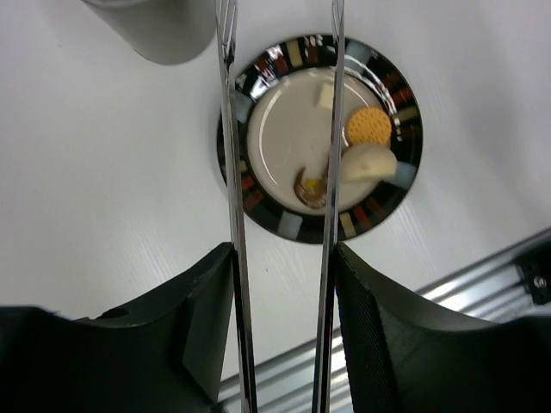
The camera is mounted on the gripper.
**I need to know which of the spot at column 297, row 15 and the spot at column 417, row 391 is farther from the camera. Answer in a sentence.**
The spot at column 297, row 15 is the farther one.

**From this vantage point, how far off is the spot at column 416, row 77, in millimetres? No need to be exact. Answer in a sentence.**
The spot at column 416, row 77 sits about 383 mm away.

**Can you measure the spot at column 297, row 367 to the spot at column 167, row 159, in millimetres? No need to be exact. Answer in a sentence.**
I get 299 mm.

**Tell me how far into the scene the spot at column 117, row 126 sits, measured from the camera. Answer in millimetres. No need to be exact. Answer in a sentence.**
The camera is 371 mm from the spot at column 117, row 126.

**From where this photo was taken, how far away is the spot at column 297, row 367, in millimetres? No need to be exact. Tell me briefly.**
Around 420 mm.

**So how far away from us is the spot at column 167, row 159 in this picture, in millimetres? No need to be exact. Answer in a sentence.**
That's 378 mm.

